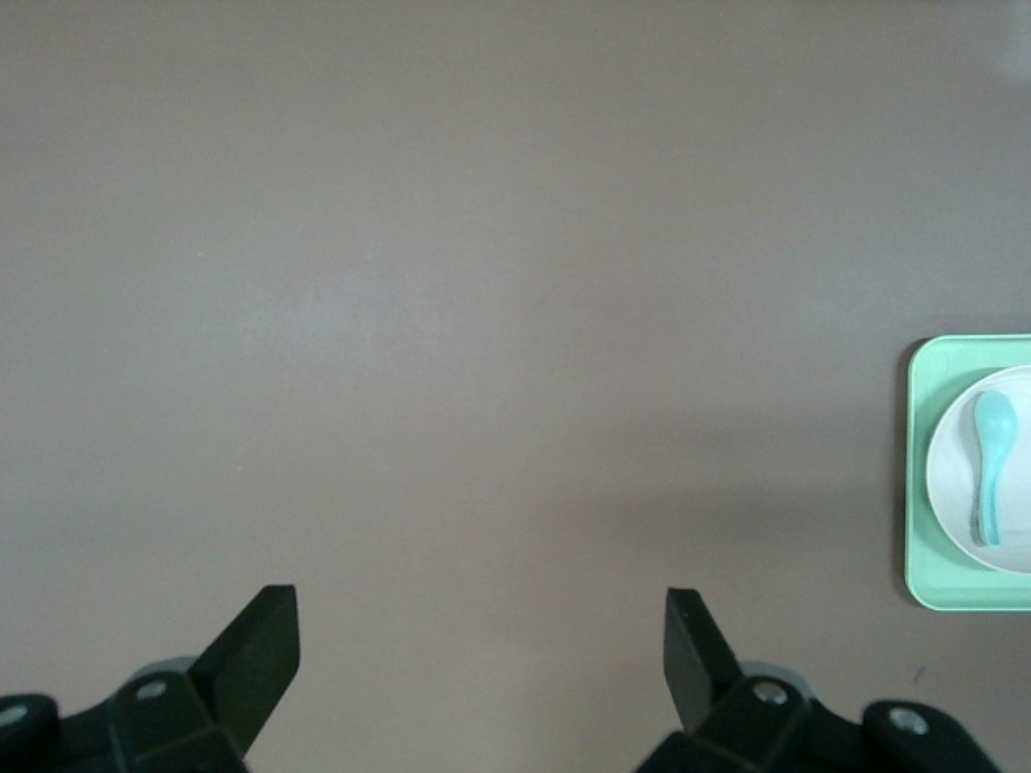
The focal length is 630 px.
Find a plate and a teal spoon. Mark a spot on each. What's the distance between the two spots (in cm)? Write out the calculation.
Plate: at (954, 454), depth ≈ 59.3 cm
Teal spoon: at (993, 409), depth ≈ 58.6 cm
Difference across the image ≈ 5.4 cm
Depth difference = 59.3 - 58.6 = 0.7 cm
Straight-line distance = √(difference across the image² + depth difference²) = √(5.4² + 0.7²) = 5.4 cm
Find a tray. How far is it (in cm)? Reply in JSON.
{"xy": [946, 578], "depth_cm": 59.9}
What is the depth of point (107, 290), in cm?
61.2
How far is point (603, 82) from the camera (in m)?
0.590
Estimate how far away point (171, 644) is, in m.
0.625
